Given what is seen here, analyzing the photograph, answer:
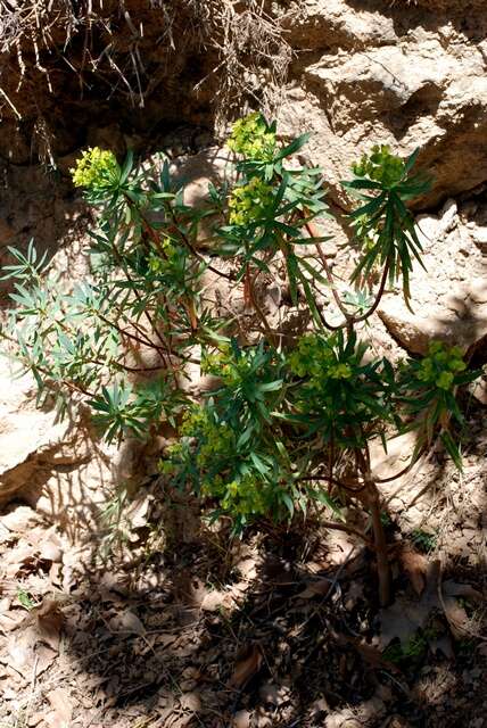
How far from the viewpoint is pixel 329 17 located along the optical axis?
3680 millimetres

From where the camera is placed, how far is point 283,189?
2564 millimetres

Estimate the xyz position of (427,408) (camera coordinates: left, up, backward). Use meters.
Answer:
(-0.63, -0.15, -2.71)

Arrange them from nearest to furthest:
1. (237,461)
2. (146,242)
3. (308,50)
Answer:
(237,461)
(146,242)
(308,50)

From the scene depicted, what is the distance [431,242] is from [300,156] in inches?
29.9

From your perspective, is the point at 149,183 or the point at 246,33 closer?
the point at 149,183

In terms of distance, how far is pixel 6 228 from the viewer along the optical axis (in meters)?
4.35

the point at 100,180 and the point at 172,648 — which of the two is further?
the point at 172,648

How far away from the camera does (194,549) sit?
12.3ft

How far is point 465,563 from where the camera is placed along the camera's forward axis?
314 centimetres

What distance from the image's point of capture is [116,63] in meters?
3.96

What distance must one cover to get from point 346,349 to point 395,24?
190 cm

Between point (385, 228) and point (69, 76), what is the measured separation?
2.29m

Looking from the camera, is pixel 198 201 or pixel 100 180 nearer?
pixel 100 180

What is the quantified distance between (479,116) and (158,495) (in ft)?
7.71

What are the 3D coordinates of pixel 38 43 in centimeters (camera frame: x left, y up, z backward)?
(100, 155, -381)

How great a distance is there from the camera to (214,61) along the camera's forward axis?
3973mm

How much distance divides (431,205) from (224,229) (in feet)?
4.76

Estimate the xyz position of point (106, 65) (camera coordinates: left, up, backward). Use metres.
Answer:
(0.70, 1.52, -4.00)

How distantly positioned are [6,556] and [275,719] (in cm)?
170

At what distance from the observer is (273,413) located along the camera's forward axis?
2754 millimetres

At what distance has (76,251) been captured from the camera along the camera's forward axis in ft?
13.8

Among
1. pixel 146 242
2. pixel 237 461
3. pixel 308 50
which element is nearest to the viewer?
pixel 237 461
